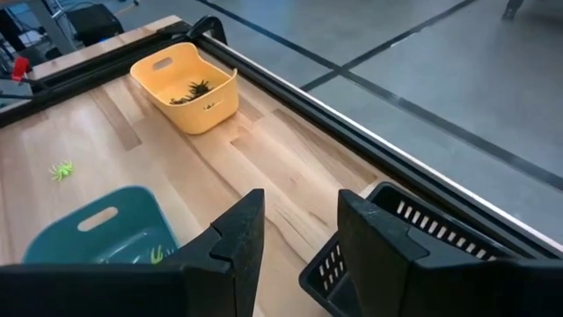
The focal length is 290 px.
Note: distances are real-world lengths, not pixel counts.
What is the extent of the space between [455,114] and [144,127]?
1.68m

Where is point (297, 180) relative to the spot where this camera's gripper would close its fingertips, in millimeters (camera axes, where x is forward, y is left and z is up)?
(206, -9, -9)

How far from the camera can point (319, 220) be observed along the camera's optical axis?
27.9 centimetres

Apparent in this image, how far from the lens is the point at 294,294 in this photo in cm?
23.6

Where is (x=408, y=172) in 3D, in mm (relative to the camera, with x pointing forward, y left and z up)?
(286, -129, -16)

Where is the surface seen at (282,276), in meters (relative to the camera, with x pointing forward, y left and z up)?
(0.247, -0.003, -0.104)

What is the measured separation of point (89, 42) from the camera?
5.431 feet

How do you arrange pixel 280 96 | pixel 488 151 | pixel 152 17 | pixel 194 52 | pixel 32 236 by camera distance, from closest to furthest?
pixel 32 236 → pixel 280 96 → pixel 194 52 → pixel 488 151 → pixel 152 17

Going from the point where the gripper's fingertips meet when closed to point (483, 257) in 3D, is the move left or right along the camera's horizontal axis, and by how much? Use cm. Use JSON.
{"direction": "right", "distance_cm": 13.5}

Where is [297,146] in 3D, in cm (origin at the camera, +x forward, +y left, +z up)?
(35.0, -2.2, 1.1)

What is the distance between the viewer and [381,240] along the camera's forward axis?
71mm

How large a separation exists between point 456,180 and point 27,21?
11.615 feet

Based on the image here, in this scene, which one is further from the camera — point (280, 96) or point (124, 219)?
point (280, 96)

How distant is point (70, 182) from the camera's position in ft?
1.14

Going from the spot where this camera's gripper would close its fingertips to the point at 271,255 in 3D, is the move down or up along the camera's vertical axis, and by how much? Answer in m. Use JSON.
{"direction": "down", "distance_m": 0.072}

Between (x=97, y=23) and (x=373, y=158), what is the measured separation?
1949 millimetres

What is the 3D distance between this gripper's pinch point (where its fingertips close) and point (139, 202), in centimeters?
20.7

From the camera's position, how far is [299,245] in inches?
10.42

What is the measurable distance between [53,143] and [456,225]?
1.634 feet

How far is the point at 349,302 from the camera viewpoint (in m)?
0.23

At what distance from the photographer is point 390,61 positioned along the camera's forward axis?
201.8cm

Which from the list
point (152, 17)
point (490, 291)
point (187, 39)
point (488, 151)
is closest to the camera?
point (490, 291)

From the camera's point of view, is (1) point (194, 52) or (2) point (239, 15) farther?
(2) point (239, 15)

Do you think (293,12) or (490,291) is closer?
(490,291)

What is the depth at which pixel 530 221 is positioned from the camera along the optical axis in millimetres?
1128

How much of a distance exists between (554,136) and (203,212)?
1.83 m

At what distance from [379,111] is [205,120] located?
147.8cm
